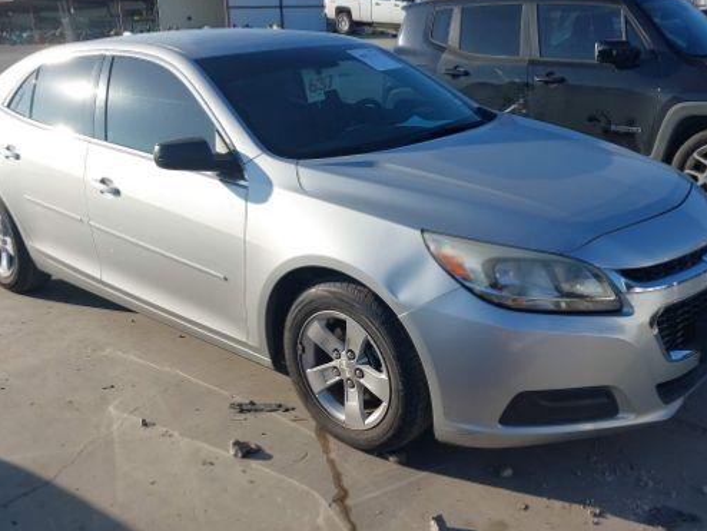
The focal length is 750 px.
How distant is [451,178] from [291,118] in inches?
35.6

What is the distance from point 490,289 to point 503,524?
0.86m

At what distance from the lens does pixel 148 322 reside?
4.54m

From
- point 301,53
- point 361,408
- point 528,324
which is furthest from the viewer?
point 301,53

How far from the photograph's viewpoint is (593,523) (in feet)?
8.91

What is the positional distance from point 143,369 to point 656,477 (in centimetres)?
251

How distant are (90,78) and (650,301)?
10.3ft

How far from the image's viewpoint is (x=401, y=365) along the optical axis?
2789mm

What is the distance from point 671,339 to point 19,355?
3353 mm

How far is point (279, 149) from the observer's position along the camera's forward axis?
330 centimetres

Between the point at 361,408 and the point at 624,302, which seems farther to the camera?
the point at 361,408

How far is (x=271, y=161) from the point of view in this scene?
10.5 feet

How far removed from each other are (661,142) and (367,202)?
3952 mm

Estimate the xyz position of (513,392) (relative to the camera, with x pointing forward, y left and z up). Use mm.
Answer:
(2649, -559, -445)

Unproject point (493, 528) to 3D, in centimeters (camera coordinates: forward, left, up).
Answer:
(272, -50, -94)

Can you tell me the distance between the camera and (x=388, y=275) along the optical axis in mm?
2735

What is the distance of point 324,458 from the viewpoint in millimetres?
3169

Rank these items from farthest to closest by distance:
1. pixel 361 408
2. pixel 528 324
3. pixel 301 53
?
pixel 301 53 > pixel 361 408 > pixel 528 324

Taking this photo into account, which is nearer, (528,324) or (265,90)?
(528,324)

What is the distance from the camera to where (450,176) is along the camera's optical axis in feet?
10.0

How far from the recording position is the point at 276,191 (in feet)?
10.2

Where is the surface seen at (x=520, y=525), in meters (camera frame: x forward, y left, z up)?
(2.73, -0.60, -0.93)

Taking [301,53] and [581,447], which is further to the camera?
[301,53]
